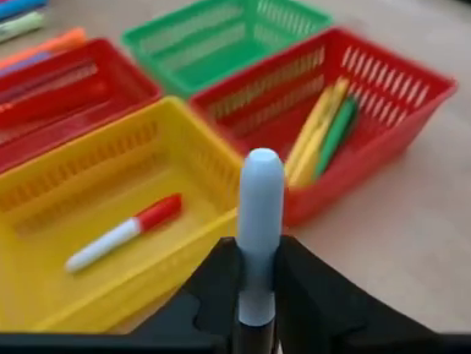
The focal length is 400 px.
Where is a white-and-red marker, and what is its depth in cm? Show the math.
Pixel: (126, 234)
Edge pixels: (66, 265), (180, 201)
Apparent span = sqrt((180 - 66)^2 + (265 - 201)^2) = 131 px
True span: about 8.5 cm
Distance = focal length * true span / apparent span = 400 * 8.5 / 131 = 26.0 cm
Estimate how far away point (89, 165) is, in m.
0.270
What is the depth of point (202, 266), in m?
0.084
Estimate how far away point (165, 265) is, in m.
0.211
